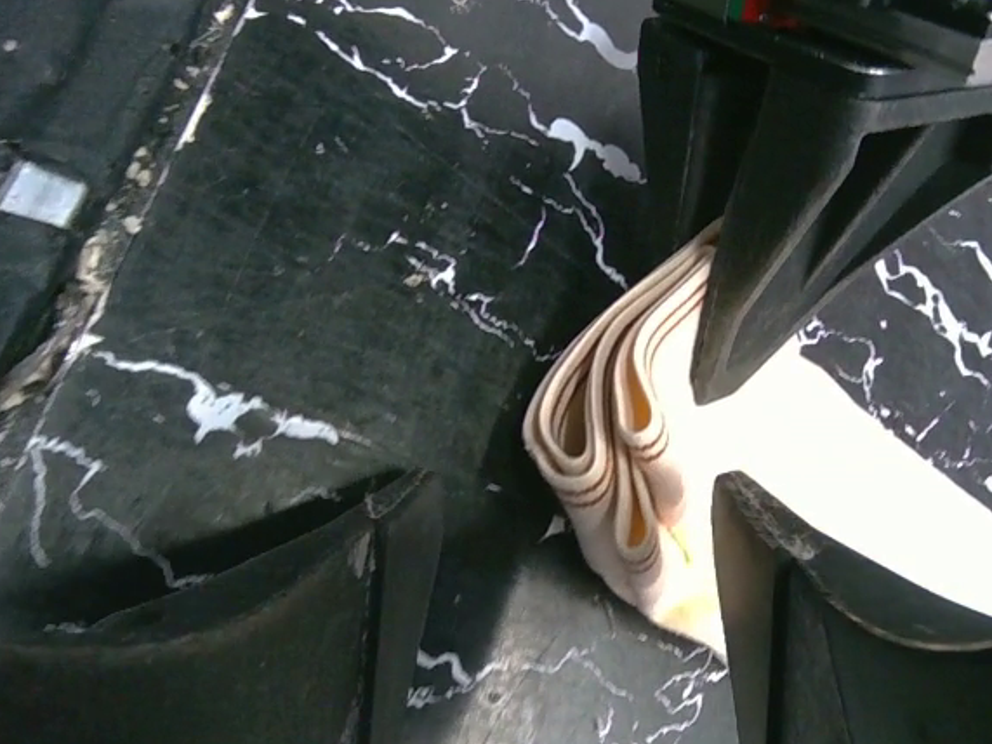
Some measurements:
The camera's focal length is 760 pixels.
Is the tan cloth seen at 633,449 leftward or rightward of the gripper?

right

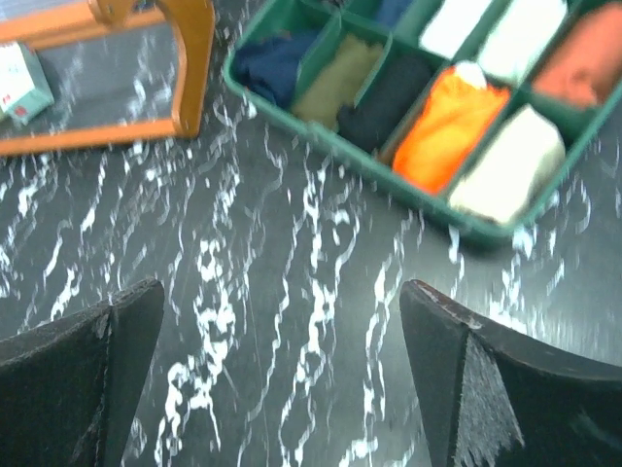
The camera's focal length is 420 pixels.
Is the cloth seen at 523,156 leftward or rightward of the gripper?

right

